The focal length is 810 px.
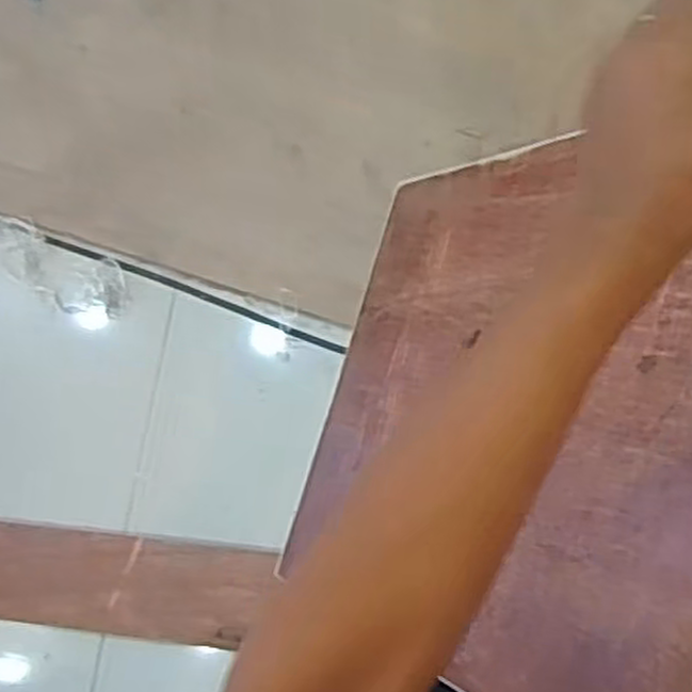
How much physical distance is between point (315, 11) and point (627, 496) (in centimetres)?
71.8

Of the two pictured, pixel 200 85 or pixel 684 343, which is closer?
pixel 684 343

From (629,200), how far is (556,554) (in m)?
0.255

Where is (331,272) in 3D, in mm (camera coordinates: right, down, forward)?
(-8, -73, 933)

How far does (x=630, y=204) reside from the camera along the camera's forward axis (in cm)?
35.4

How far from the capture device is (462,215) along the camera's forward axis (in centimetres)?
76.8

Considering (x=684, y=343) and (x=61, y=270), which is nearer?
(x=684, y=343)

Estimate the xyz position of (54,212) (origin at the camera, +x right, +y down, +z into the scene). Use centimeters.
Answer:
(-31.4, -13.8, 105.3)

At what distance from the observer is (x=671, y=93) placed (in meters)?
0.341

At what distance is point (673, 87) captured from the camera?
340 millimetres

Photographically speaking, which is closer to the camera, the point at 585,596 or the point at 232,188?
the point at 585,596

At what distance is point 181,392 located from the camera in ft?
3.118

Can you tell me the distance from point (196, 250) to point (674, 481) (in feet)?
2.196

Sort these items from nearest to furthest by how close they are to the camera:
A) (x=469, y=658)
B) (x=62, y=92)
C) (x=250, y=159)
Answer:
(x=469, y=658)
(x=250, y=159)
(x=62, y=92)

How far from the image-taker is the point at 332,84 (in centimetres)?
97.5

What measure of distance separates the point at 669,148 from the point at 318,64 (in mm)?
691

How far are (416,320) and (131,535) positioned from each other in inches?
15.79

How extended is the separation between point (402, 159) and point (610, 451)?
20.39 inches

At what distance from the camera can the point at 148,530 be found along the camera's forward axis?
0.940m

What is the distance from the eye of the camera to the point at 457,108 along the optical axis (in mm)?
927

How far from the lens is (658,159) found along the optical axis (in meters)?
0.348

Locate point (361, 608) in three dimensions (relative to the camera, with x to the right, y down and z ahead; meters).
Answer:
(0.007, 0.110, 0.332)

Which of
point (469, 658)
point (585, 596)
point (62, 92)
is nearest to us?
point (585, 596)
